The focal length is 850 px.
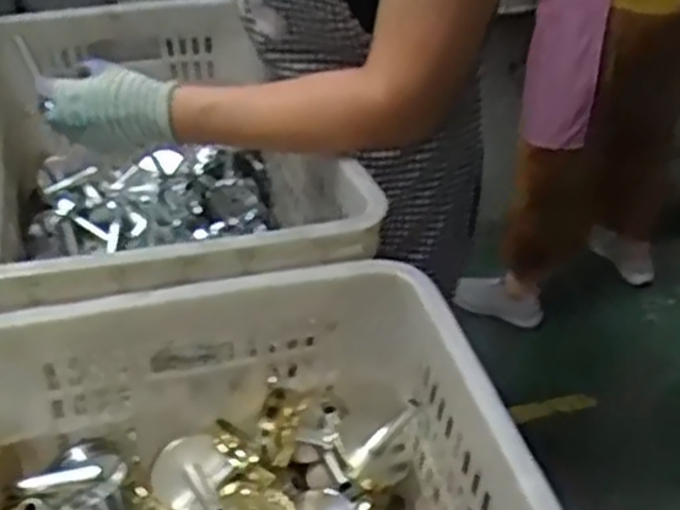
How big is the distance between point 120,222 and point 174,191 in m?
0.08

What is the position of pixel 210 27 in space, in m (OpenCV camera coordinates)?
(-0.159, -0.280, 1.033)

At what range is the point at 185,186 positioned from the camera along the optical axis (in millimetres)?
1039

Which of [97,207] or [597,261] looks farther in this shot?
[597,261]

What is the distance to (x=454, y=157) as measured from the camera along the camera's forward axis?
872 millimetres

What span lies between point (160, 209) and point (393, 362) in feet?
1.53

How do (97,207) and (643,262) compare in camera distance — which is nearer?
(97,207)

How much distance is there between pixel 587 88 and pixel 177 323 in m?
0.87

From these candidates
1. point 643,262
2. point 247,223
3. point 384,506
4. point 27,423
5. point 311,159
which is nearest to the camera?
point 27,423

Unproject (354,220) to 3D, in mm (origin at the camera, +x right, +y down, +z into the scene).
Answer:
(12, -29, 691)

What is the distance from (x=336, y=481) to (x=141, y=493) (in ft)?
0.48

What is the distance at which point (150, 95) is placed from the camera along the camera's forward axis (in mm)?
743

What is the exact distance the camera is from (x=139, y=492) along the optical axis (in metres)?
0.64

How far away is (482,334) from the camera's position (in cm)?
173.9

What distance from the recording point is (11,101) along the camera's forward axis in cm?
99.7

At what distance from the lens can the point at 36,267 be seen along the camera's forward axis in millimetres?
628

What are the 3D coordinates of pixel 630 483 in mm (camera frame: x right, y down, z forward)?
(526, 415, 1543)

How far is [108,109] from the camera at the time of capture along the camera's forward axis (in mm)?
756

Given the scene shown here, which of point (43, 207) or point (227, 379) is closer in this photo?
point (227, 379)

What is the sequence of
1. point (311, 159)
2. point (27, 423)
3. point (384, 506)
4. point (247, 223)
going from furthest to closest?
point (247, 223) → point (311, 159) → point (384, 506) → point (27, 423)

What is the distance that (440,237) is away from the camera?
0.93 meters

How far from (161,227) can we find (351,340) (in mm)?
431

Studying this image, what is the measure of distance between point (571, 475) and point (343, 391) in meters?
1.02
